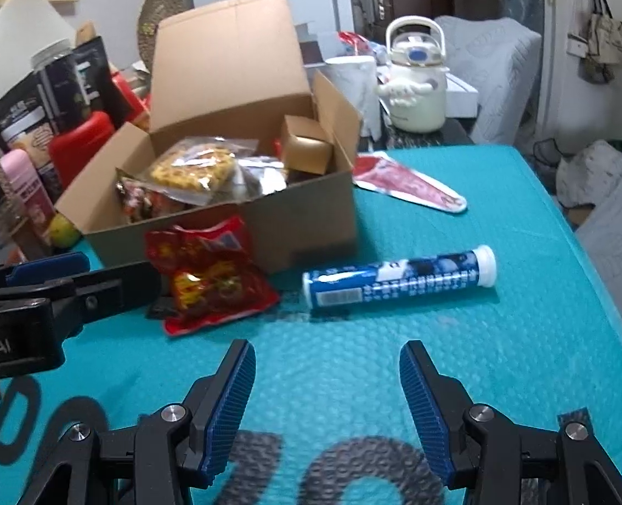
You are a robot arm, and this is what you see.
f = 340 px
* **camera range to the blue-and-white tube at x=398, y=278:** 9.2 in
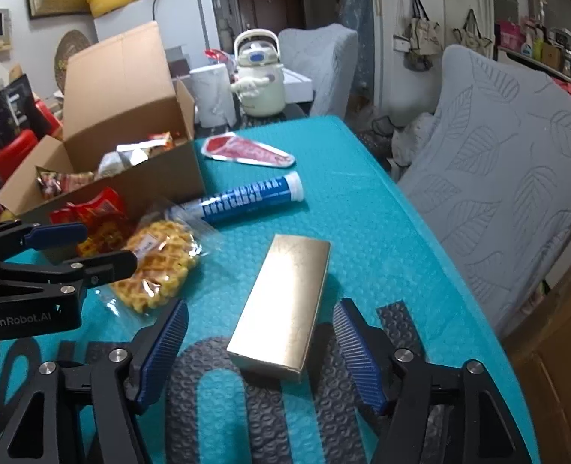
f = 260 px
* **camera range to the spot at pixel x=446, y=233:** 17.6 in
